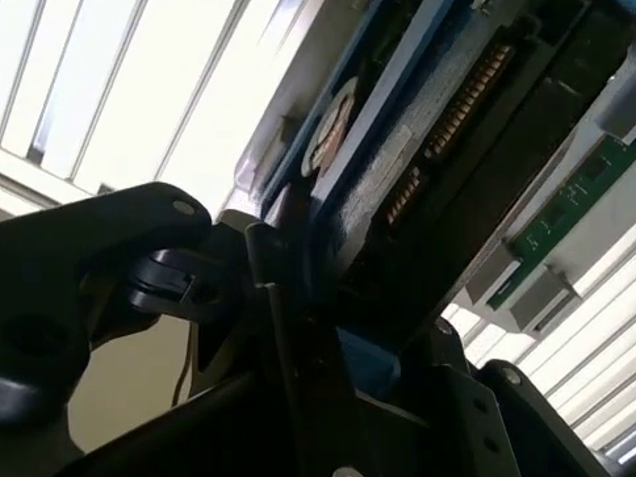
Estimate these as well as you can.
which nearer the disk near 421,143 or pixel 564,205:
The disk near 421,143
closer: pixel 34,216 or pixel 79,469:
Pixel 79,469
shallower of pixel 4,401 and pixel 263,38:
Pixel 4,401
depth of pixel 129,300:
0.102 m
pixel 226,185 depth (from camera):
0.293 m
